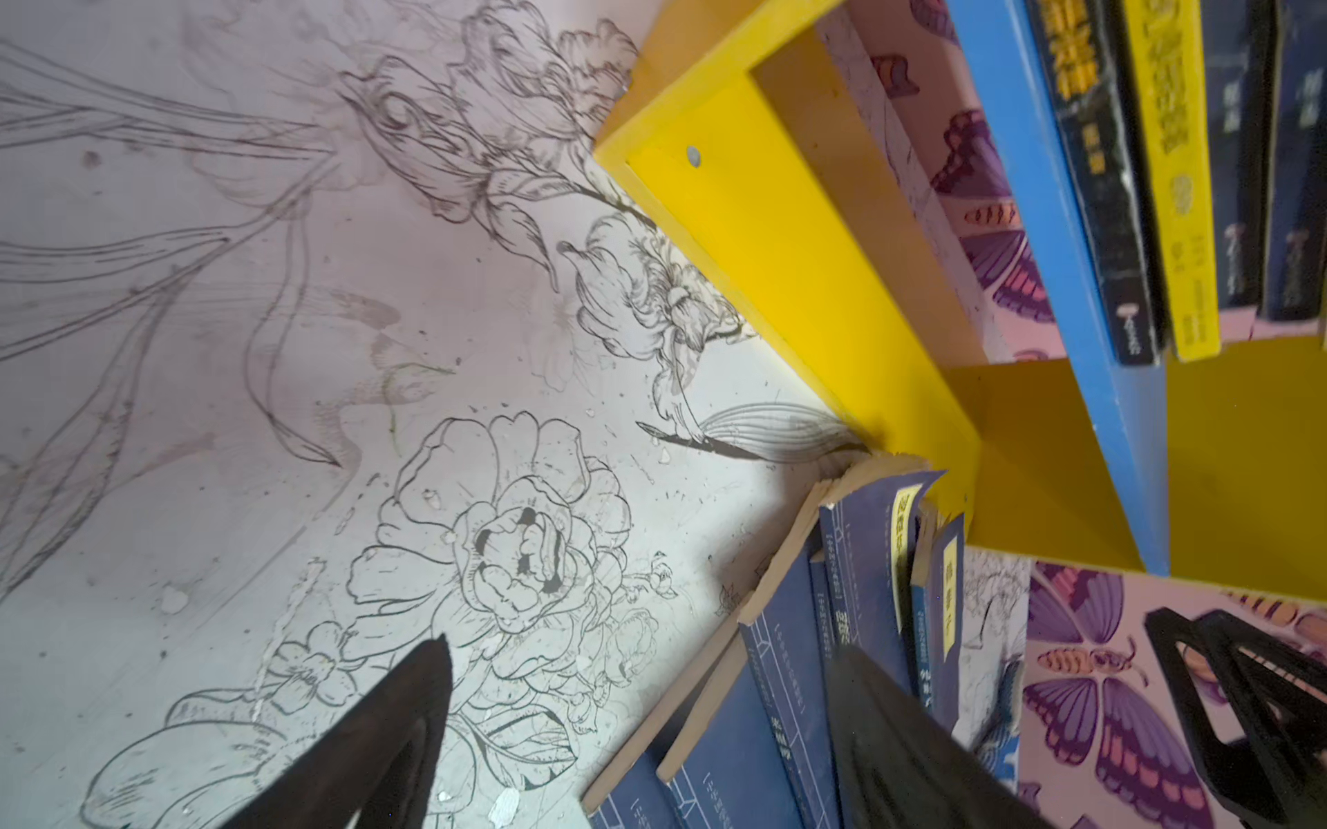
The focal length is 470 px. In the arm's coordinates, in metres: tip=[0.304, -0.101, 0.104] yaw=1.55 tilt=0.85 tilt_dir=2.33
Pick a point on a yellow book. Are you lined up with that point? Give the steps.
Yellow book: at (1172, 125)
Spot straight below the gripper: (464, 577)
Error right in the image ~ 0.142 m
Error up in the image ~ 0.130 m
Image right, in the arm's axes = (cos(yaw), sin(yaw)) = (cos(1.55), sin(1.55)) = (0.021, 1.000)
Image up, in the arm's axes = (-sin(yaw), cos(yaw)) = (-1.000, 0.021)
Move = error right * image right + error up * image up = 0.142 * (0.021, 1.000) + 0.130 * (-1.000, 0.021) = (-0.127, 0.145) m
New position = tip + move = (0.304, -0.101) + (-0.127, 0.145) = (0.177, 0.044) m
Distance to move = sqrt((-0.127)**2 + 0.145**2) = 0.193 m
Lined up (within 0.02 m)? 0.193 >= 0.02, so no
